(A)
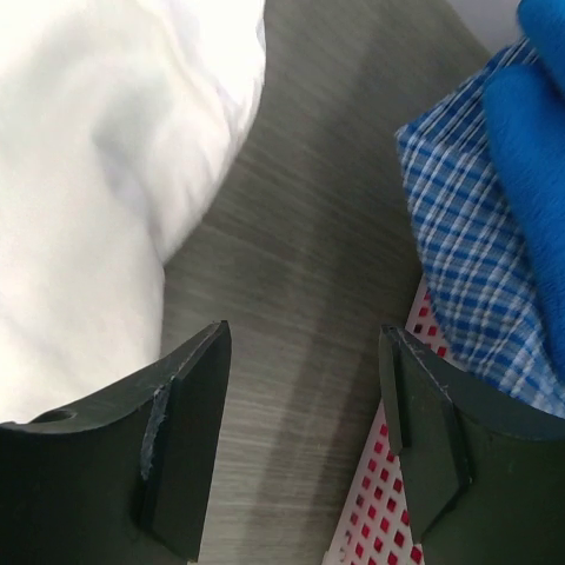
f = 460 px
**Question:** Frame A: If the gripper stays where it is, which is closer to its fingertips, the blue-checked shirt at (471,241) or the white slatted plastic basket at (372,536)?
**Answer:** blue-checked shirt

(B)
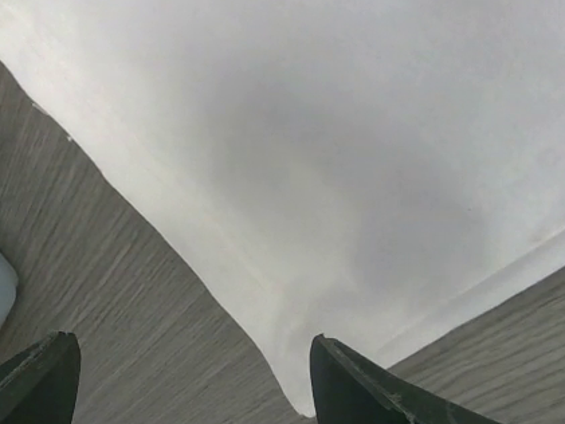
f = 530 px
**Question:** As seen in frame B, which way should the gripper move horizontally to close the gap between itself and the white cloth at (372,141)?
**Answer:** right

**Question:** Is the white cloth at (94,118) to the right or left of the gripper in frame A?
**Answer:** left

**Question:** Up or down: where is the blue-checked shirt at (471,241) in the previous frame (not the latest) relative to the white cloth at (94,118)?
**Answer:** down

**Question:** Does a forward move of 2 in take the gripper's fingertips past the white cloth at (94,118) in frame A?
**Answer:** no

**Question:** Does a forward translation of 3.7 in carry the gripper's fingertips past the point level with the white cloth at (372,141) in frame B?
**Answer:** yes

